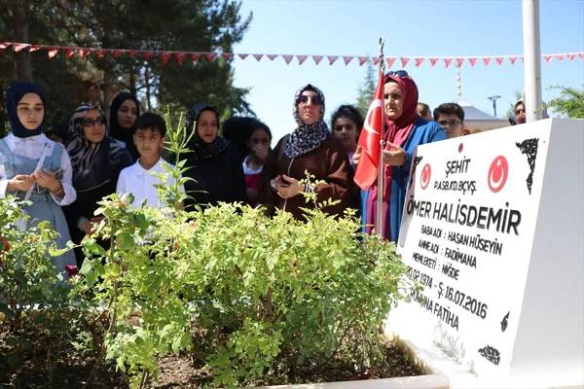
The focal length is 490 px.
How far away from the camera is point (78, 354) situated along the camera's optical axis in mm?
2273

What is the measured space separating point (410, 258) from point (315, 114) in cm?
138

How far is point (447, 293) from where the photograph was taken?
231cm

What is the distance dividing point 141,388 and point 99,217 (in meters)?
1.97

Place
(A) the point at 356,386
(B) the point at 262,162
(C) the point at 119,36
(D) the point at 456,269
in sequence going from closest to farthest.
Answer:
(A) the point at 356,386 < (D) the point at 456,269 < (B) the point at 262,162 < (C) the point at 119,36

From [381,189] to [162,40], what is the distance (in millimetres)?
13449

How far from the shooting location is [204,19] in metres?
16.0

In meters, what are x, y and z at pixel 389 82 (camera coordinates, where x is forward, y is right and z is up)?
(3.21, 0.63, 0.73)

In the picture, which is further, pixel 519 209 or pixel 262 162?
pixel 262 162

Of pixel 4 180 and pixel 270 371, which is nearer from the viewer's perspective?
pixel 270 371

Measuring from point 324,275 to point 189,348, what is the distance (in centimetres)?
57

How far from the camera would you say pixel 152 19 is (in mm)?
14148

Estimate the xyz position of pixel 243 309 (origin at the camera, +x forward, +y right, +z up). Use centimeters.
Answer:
(194, -19, -45)

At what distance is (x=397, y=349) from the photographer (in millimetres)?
2418

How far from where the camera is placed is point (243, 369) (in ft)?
5.88

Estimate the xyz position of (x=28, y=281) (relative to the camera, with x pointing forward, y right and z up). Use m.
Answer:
(2.10, -1.11, -0.37)

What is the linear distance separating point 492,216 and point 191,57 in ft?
45.9

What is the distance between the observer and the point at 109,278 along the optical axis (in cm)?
181

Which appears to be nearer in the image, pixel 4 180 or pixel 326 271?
pixel 326 271

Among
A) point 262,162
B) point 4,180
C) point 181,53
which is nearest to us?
point 4,180

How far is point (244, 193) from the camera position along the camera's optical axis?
3.84 meters

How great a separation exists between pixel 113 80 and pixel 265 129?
15436 mm

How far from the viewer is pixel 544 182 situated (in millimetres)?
1786
